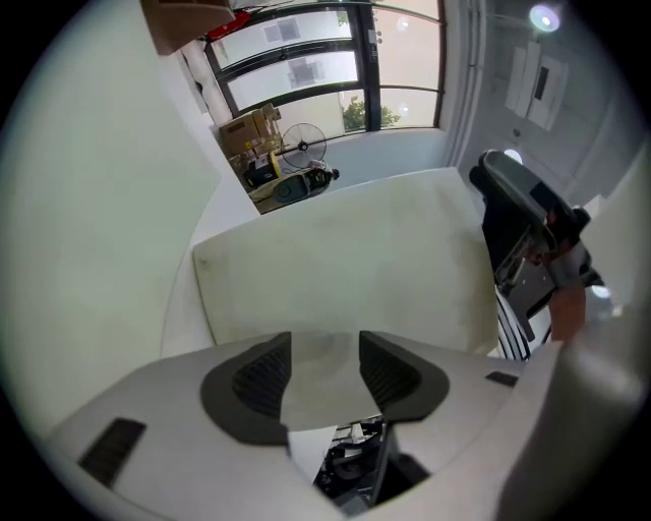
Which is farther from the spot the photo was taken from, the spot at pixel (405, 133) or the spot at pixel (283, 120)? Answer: the spot at pixel (405, 133)
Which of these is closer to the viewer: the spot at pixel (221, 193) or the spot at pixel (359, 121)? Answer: the spot at pixel (221, 193)
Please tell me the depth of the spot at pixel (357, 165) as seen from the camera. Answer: 10.0 ft
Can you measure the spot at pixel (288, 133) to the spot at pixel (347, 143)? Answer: 3.8 ft
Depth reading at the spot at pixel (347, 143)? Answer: 8.6 ft
